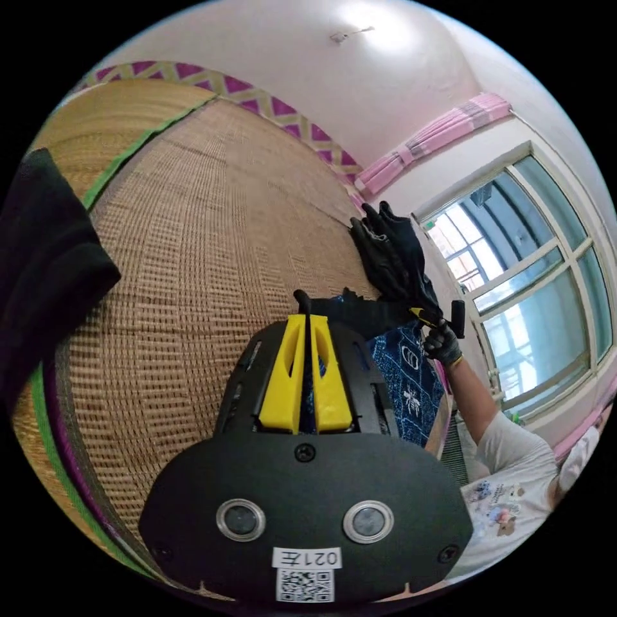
From the camera, how far is pixel (273, 214)?
a) 56.2cm
b) 33.0cm
b
i need the depth for pixel (381, 157)
a) 139.1cm
b) 99.2cm
c) 70.7cm
a
Between pixel (213, 310) and pixel (217, 218), which is further from where the shot was taken?
a) pixel (213, 310)
b) pixel (217, 218)
b
Would you say pixel (362, 461) or pixel (200, 224) is farther from the camera?
a) pixel (200, 224)
b) pixel (362, 461)
a
Check whether the distance from the camera to pixel (204, 223) exceeds 46cm.
a) No
b) Yes
a
What's the spatial distance between pixel (213, 310) and pixel (273, 214)?
a) 25.4cm
b) 12.6cm
c) 51.0cm
d) 102.4cm
a
How far off is pixel (217, 218) from pixel (381, 157)?
a) 46.0cm
b) 126.4cm
c) 209.6cm
d) 76.3cm
c
